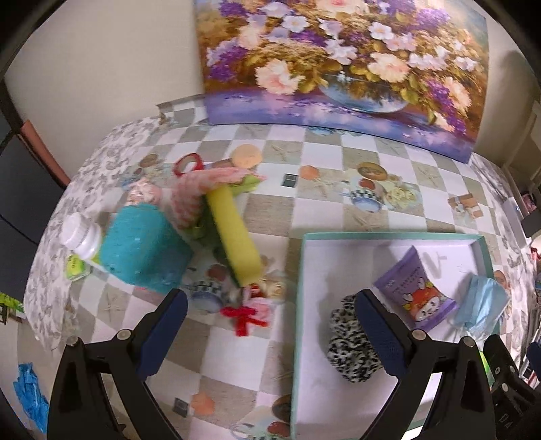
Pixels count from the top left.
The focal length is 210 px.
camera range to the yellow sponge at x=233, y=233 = 18.3 cm
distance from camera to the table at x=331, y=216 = 26.2 cm
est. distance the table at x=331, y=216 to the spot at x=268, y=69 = 28.6 cm
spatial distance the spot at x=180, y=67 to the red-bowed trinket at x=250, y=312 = 57.0 cm
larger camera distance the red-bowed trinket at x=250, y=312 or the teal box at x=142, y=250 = The red-bowed trinket
